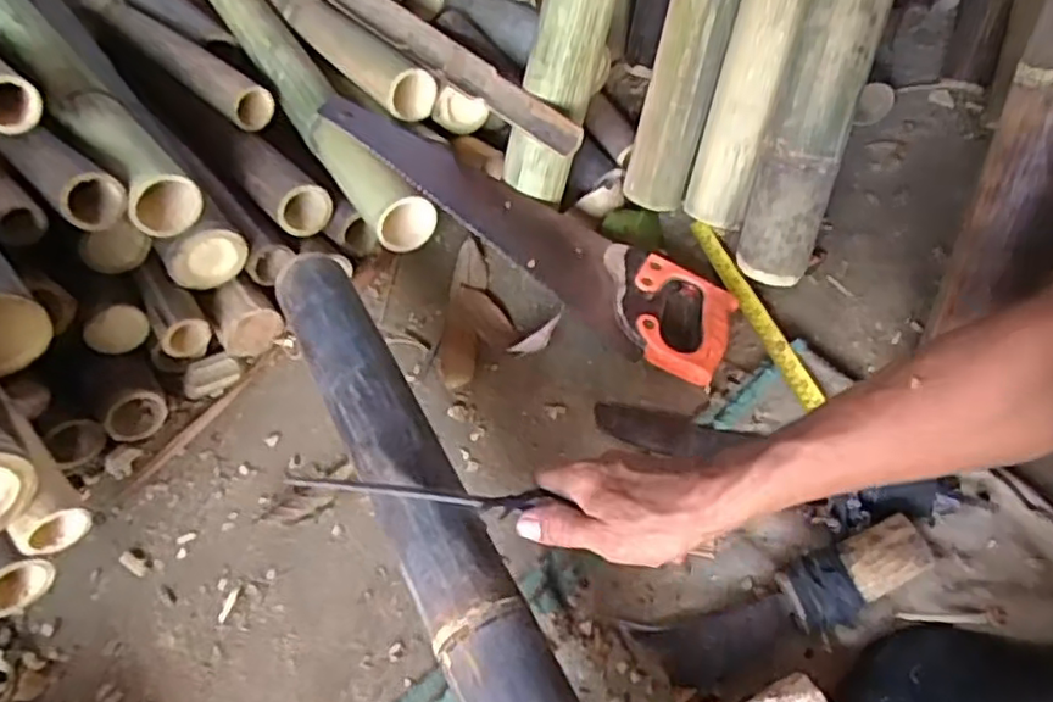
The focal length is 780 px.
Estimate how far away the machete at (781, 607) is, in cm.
58.1
